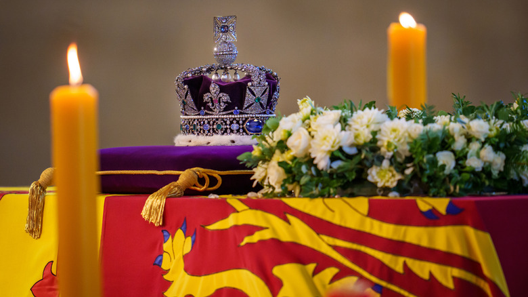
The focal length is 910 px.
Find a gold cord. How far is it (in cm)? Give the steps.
Location: (151, 202)
Opposite edges: (29, 206), (252, 171)
Span in the image = √((252 − 29)² + (206 − 171)²) = 226 px
Real span ≈ 56.9 cm
Distance = focal length × real span ÷ span in the image = 910 × 56.9 ÷ 226 = 229.1 cm
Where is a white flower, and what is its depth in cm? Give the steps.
Location: (325, 145)
Opposite edges: (317, 167), (338, 123)
Span in the image = √((338 − 317)² + (167 − 123)²) = 49 px
Real span ≈ 10.5 cm
Distance = focal length × real span ÷ span in the image = 910 × 10.5 ÷ 49 = 195.0 cm
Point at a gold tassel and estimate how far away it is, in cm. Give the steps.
Location: (37, 203)
Opposite edges: (31, 236), (47, 168)
Span in the image = √((47 − 31)² + (236 − 168)²) = 70 px
Real span ≈ 18.3 cm
Distance = focal length × real span ÷ span in the image = 910 × 18.3 ÷ 70 = 237.9 cm
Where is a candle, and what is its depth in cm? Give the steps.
Location: (407, 63)
Opposite edges: (405, 12), (407, 105)
Span in the image = √((407 − 405)² + (105 − 12)²) = 93 px
Real span ≈ 24.1 cm
Distance = focal length × real span ÷ span in the image = 910 × 24.1 ÷ 93 = 235.8 cm
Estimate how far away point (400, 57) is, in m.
2.36
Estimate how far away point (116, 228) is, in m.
2.27
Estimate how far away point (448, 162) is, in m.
1.93
